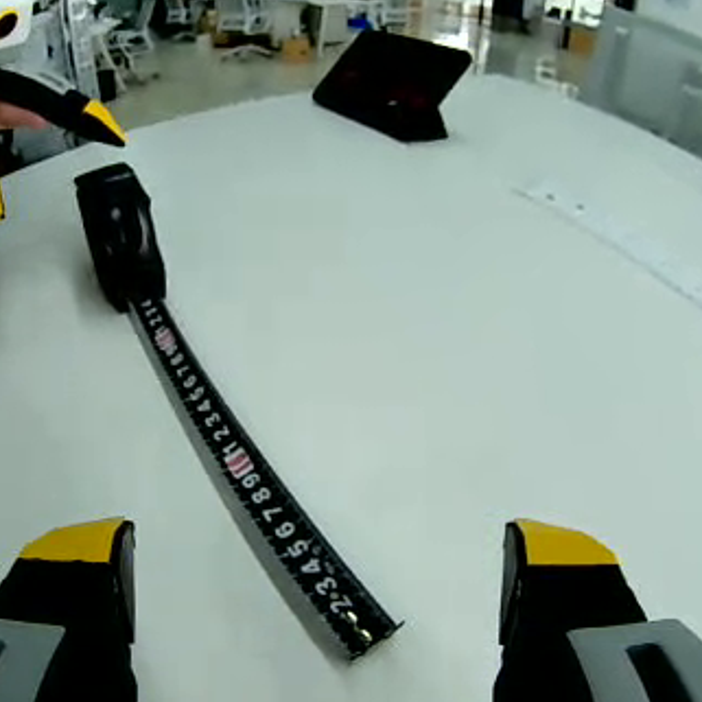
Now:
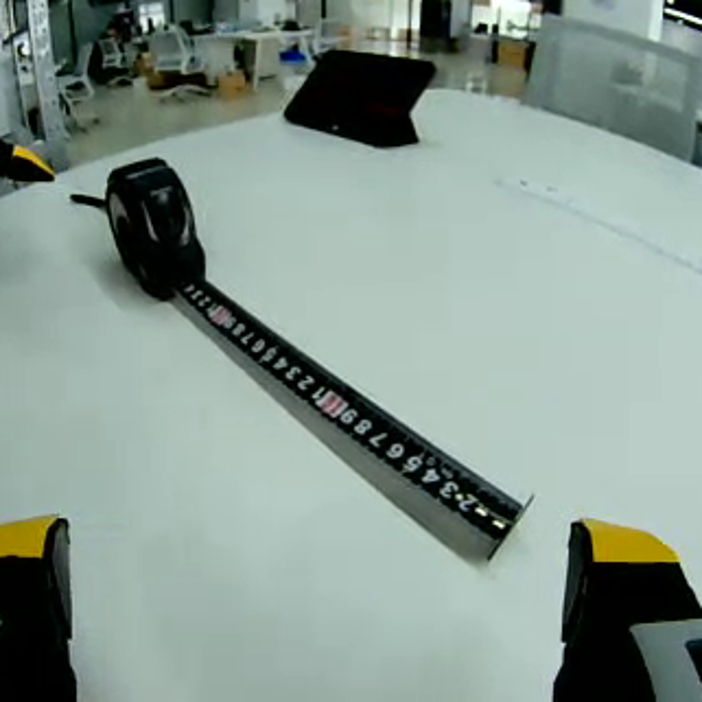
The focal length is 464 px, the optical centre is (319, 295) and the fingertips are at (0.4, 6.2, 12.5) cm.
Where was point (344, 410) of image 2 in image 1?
[248, 472]
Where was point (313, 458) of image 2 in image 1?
[216, 510]
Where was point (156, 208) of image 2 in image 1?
[110, 222]
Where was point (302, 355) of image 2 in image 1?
[223, 402]
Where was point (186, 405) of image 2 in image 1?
[112, 433]
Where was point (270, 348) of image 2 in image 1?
[198, 387]
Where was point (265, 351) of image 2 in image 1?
[194, 388]
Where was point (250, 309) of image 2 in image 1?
[190, 338]
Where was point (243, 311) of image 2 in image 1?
[184, 341]
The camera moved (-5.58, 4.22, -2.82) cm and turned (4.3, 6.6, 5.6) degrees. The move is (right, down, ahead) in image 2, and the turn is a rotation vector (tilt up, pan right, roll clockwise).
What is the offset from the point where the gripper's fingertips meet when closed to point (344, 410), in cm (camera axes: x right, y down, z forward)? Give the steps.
Same point in image 1: (248, 472)
Lens distortion: small
Without the rotation = (248, 472) rotated by (-4.3, -6.6, -5.6) degrees = (209, 527)
Disparity in x = 209 - 344 = -135 px
Pixels from centre = 209 - 319 = -110 px
Depth = (focal length * move right - pixels from centre * move ahead) / disparity = (464 * (-5.58) - (-110) * (-2.82)) / (-135) = (-2589.12 - 310.2) / (-135) = -2899.32 / (-135) = 21.5 cm
Right of the camera = (x - centre x) * depth / focal length = (344 - 319) * 21.5 / 464 = 1.2 cm
Down from the camera = (y - centre y) * depth / focal length = (410 - 295) * 21.5 / 464 = 5.3 cm
From the fingertips = (right, down, depth) - fingertips = (1.2, 5.3, 21.5) - (0.4, 6.2, 12.5) = (0.8, -0.9, 9.0) cm
Between the fingers? no
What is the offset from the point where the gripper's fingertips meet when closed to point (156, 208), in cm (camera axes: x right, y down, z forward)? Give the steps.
Same point in image 1: (110, 222)
Lens distortion: large, but it mostly cancels out here
Without the rotation = (110, 222) rotated by (-4.3, -6.6, -5.6) degrees = (39, 278)
Disparity in x = 39 - 156 = -117 px
Pixels from centre = 39 - 319 = -280 px
Depth = (focal length * move right - pixels from centre * move ahead) / disparity = (464 * (-5.58) - (-280) * (-2.82)) / (-117) = (-2589.12 - 789.6) / (-117) = -3378.72 / (-117) = 28.9 cm
Right of the camera ≈ -10.8 cm
Down from the camera ≈ -5.7 cm
From the fingertips = (right, down, depth) - fingertips = (-10.8, -5.7, 28.9) - (0.4, 6.2, 12.5) = (-11.2, -11.9, 16.4) cm
Between the fingers? no
